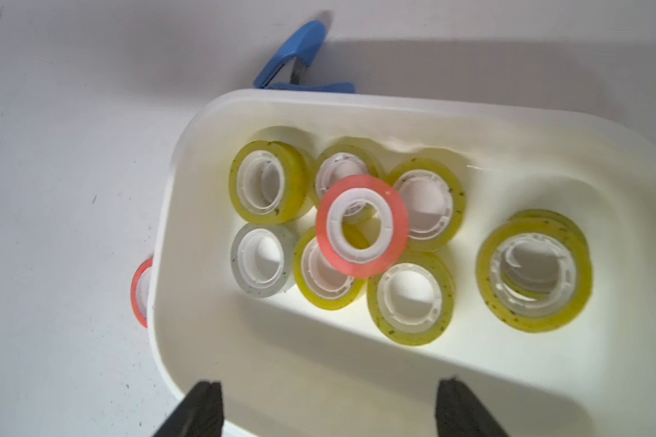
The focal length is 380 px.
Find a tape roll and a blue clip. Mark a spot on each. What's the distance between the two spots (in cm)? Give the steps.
Tape roll: pixel (534, 264), depth ~ 19.1 cm
Blue clip: pixel (295, 54), depth ~ 25.2 cm
Difference across the image ~ 17.1 cm
Depth difference = 25.2 - 19.1 = 6.1 cm
Distance = sqrt(difference across the image**2 + depth difference**2) = sqrt(17.1**2 + 6.1**2) = 18.2 cm
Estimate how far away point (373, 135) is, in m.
0.230
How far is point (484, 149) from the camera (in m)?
0.215
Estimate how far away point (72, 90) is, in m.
0.359
